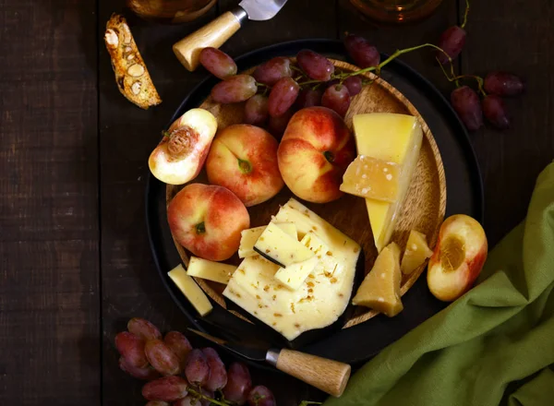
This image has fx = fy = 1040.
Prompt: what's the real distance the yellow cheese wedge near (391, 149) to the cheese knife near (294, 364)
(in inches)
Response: Looks like 7.1 inches.

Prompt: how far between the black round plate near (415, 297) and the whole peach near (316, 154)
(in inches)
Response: I'd say 5.6 inches.

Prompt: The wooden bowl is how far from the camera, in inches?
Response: That's 33.1 inches.

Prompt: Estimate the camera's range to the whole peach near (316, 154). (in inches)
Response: It's about 31.4 inches away.

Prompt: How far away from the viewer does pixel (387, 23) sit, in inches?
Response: 34.3 inches, roughly.

